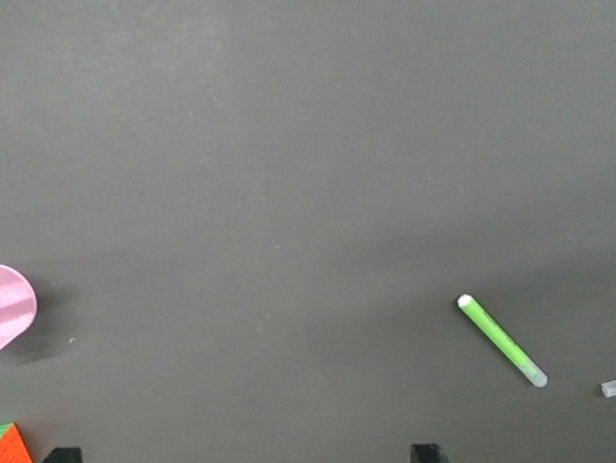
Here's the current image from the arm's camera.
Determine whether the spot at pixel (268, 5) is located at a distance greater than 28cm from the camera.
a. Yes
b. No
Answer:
a.
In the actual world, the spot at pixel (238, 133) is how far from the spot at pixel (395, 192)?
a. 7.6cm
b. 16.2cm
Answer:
b.
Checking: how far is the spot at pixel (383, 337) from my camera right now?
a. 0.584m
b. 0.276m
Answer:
a.
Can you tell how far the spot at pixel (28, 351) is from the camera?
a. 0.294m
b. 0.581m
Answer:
b.
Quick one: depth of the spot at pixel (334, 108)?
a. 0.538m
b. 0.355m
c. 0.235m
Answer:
a.
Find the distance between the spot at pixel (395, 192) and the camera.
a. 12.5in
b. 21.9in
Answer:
b.
